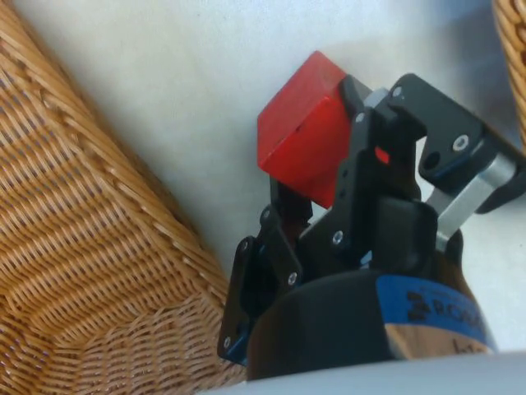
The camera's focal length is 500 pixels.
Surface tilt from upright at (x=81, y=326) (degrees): 84°
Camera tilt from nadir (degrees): 37°
